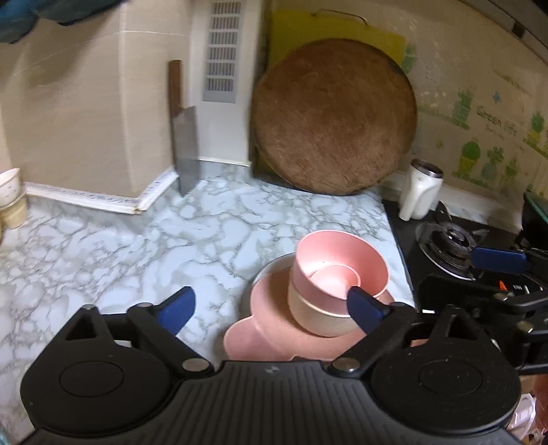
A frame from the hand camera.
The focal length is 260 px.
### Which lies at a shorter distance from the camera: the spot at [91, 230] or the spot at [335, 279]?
The spot at [335, 279].

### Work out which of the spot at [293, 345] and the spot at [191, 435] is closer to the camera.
The spot at [191, 435].

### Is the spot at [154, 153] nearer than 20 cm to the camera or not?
No.

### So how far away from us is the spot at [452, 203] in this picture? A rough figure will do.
70 cm.

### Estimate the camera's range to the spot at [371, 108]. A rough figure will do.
48 cm.

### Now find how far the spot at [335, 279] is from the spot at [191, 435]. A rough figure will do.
29 cm.

